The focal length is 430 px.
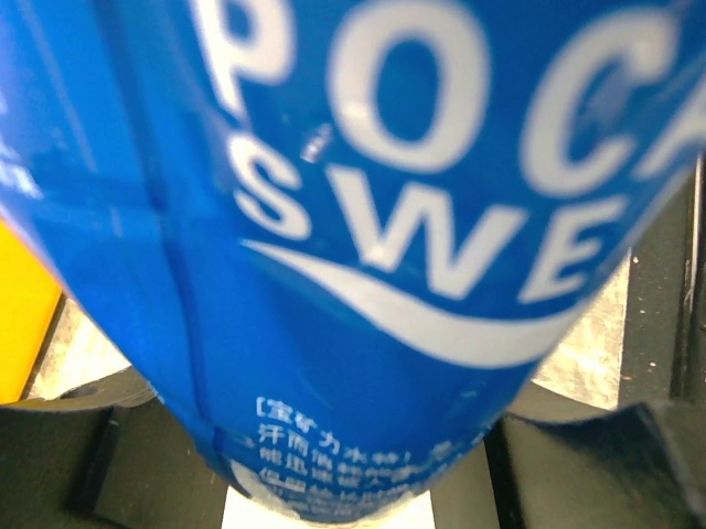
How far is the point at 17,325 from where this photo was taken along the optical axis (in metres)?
0.31

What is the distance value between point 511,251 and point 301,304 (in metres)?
0.02

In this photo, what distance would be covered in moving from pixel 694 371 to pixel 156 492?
252 millimetres

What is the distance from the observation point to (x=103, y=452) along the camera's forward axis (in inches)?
2.42

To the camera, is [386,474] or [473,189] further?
[386,474]

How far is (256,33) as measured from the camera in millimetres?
35

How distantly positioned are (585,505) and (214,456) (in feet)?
0.18

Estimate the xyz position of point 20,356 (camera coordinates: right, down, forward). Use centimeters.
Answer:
(-24.7, 6.7, 31.8)

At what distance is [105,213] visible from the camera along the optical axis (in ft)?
0.14

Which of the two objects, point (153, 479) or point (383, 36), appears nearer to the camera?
point (383, 36)

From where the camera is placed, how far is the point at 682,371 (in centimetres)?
21.9

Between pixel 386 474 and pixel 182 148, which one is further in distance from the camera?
pixel 386 474

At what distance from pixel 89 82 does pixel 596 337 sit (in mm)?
255

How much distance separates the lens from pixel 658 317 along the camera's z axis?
229mm

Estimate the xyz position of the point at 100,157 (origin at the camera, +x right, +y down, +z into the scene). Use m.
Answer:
(-0.023, -0.010, 0.040)

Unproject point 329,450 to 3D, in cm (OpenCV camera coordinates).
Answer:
(-0.3, 2.6, 6.0)

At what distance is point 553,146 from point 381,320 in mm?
24

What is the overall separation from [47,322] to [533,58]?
400 millimetres

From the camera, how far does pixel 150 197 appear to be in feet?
0.14

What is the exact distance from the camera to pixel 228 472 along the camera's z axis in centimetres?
7.5

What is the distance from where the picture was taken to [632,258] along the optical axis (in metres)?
0.24
